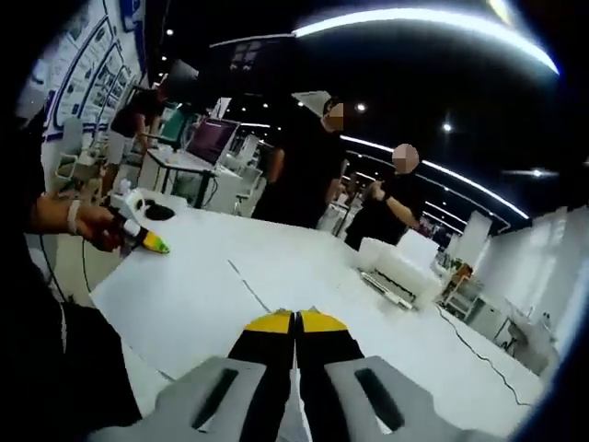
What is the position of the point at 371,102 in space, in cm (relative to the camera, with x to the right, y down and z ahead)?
(131.6, -208.8, 268.4)

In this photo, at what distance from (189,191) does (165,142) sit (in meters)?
0.623

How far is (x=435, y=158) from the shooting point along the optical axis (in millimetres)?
3064

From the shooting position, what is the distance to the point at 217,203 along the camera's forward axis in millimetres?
2059

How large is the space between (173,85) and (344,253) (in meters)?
1.806

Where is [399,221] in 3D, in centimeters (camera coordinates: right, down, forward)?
(67.6, -1.4, 112.2)

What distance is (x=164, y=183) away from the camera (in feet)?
4.603

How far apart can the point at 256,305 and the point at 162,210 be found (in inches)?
15.97

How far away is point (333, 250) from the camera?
0.954m

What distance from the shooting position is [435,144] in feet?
8.803

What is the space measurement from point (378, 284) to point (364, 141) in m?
4.328

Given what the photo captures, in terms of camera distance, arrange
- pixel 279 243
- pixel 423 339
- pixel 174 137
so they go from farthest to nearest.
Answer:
pixel 174 137, pixel 279 243, pixel 423 339

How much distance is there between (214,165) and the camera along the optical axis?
769mm

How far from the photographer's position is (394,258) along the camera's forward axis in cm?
71.7

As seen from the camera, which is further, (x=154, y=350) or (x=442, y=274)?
(x=442, y=274)

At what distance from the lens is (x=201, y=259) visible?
0.417 meters

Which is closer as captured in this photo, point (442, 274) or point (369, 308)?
point (369, 308)

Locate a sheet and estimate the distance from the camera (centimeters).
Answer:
[198, 295], 30.7 centimeters
